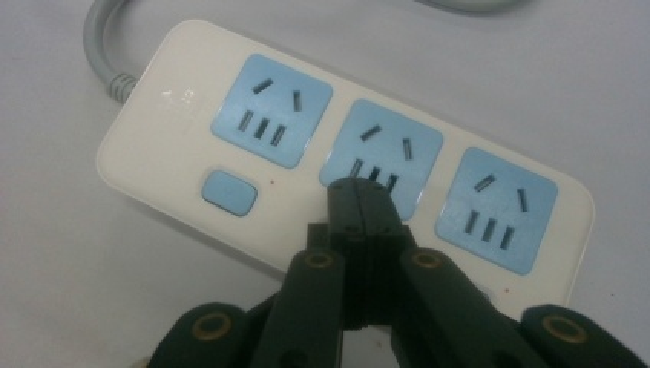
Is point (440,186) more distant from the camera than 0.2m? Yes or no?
No
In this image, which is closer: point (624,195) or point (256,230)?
Point (256,230) is the nearer one.
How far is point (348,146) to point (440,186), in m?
The distance is about 0.033m.
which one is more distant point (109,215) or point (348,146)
Point (109,215).
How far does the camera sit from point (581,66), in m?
Estimated at 0.150m.
